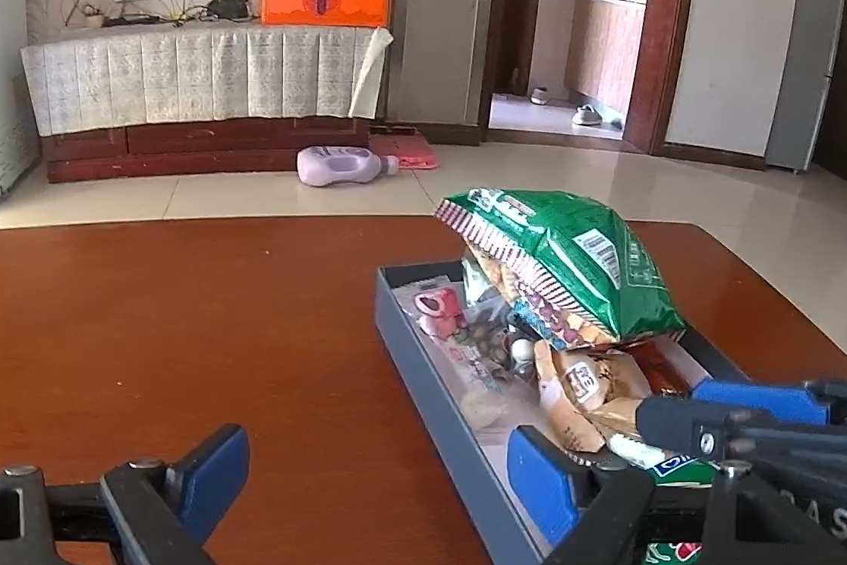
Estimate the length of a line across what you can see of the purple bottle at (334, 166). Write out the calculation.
True span: about 34.7 cm
Edge pixels: (296, 168), (396, 164)
Span in the image = sqrt((396 - 296)^2 + (168 - 164)^2) = 100 px
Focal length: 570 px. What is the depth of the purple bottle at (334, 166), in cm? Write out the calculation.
Distance from the camera = focal length * true span / span in the image = 570 * 34.7 / 100 = 197.8 cm
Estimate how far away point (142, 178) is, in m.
1.862
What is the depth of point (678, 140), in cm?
262.9
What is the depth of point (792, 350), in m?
0.379
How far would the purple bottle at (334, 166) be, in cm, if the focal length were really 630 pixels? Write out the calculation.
Distance from the camera = focal length * true span / span in the image = 630 * 34.7 / 100 = 218.6 cm
